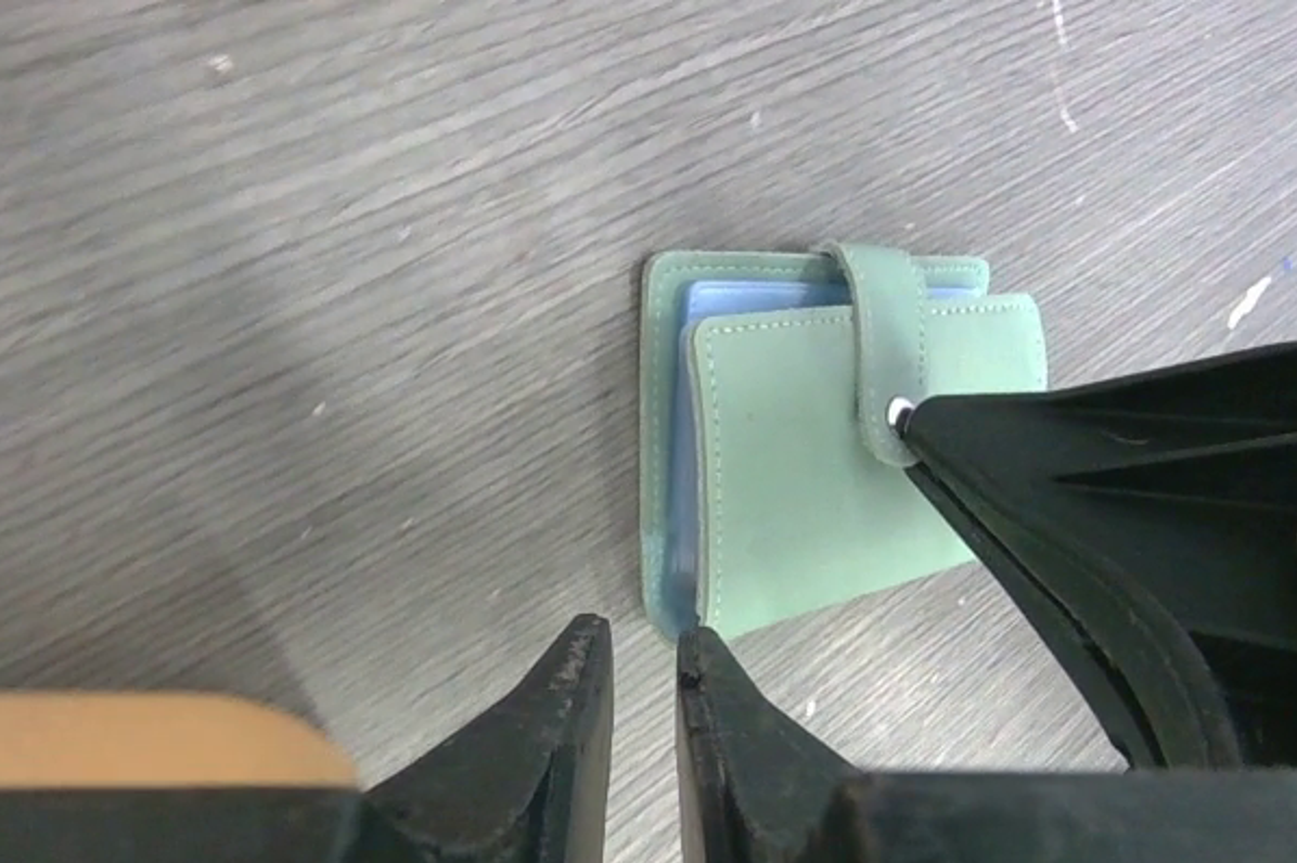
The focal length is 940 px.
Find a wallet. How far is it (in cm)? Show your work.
Position in the image: (792, 337)
Opposite edges: (842, 246), (842, 599)
Span in pixels = 599 - 246 = 353 px
True span ~ 7.9 cm
Depth = focal length * true span / span in pixels = 940 * 7.9 / 353 = 21.0 cm
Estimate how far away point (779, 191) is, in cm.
20.0
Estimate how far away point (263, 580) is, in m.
0.157
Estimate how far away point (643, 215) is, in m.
0.183
